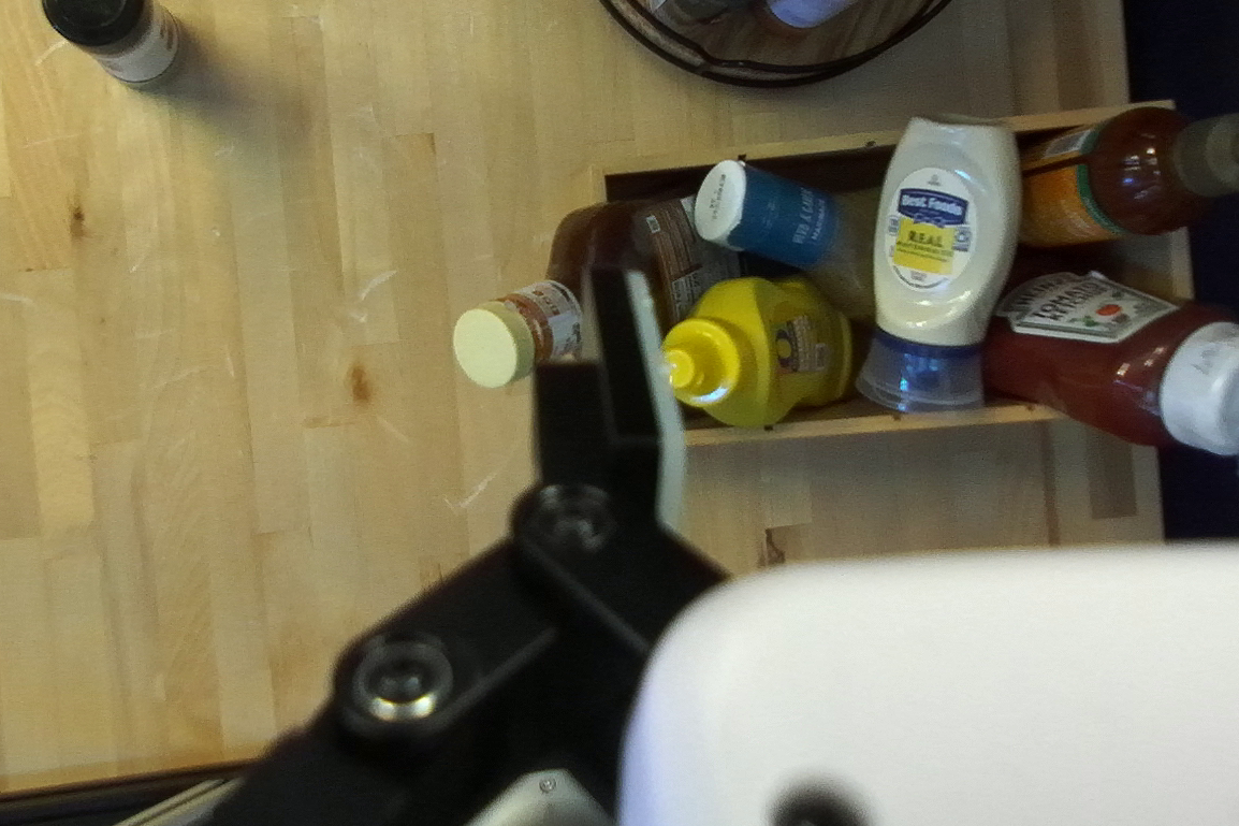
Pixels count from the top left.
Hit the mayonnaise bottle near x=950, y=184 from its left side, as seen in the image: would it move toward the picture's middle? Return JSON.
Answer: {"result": "no"}
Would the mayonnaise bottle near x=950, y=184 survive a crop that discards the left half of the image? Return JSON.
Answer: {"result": "yes"}
